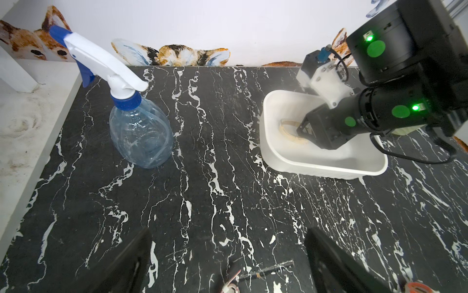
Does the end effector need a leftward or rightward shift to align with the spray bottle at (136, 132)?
Left.
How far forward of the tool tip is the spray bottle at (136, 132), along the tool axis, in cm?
14.0 cm.
